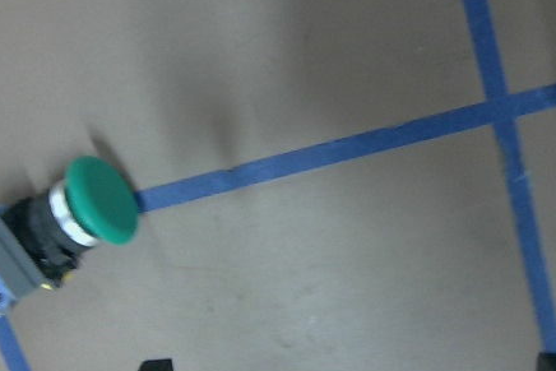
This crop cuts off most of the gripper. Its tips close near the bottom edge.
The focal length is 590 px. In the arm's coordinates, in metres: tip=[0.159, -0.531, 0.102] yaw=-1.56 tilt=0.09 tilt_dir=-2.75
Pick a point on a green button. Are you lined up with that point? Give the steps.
Green button: pixel (101, 200)
Going straight down, the gripper lands at: (325, 240)
Offset right in the picture ~ -0.095 m
Offset up in the picture ~ 0.024 m
Picture right, in the arm's axes = (cos(yaw), sin(yaw)) = (cos(-1.56), sin(-1.56)) = (0.011, -1.000)
Picture up, in the arm's axes = (-sin(yaw), cos(yaw)) = (1.000, 0.011)
Move = offset right * picture right + offset up * picture up = -0.095 * (0.011, -1.000) + 0.024 * (1.000, 0.011) = (0.023, 0.095) m
Target = tip + move = (0.159, -0.531) + (0.023, 0.095) = (0.182, -0.436) m
Distance to move = sqrt(0.023**2 + 0.095**2) = 0.098 m
Lined up (within 0.02 m)? 0.098 >= 0.02, so no
